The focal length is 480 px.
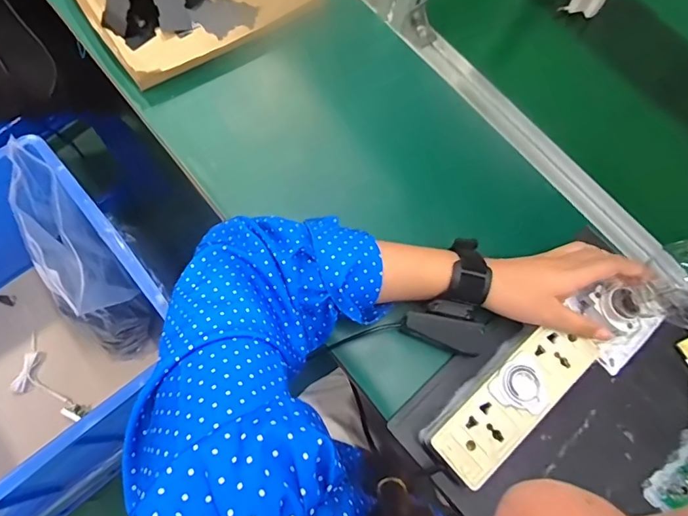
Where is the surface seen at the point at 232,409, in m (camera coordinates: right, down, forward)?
(-0.060, 0.080, 0.250)

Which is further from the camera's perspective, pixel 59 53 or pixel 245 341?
pixel 59 53

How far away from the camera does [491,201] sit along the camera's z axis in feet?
1.796

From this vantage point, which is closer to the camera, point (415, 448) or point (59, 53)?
point (415, 448)

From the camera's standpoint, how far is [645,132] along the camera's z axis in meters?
0.641

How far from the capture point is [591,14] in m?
0.608

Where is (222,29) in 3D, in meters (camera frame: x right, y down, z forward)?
(-0.142, -0.267, 0.546)

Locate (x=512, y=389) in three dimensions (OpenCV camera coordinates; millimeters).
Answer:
(139, 110, 407)

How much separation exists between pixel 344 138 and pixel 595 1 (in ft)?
1.137

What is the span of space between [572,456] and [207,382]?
338 millimetres

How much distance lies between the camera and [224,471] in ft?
0.668

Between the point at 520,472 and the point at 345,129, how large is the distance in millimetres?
397

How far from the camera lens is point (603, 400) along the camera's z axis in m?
0.453

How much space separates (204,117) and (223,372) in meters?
0.334

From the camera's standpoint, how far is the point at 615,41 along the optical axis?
0.614 meters

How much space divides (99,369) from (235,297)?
2.200 feet

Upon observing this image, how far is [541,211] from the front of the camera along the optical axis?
0.526 m

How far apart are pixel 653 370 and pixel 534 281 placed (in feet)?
0.503

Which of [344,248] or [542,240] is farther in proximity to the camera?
[542,240]

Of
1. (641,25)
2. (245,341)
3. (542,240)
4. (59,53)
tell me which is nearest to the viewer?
(245,341)

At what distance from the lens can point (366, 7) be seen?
57.0 cm

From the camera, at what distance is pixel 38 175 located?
2.191 ft

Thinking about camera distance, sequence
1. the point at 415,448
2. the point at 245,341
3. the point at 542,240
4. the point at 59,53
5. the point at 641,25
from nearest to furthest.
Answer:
the point at 245,341 → the point at 415,448 → the point at 542,240 → the point at 641,25 → the point at 59,53
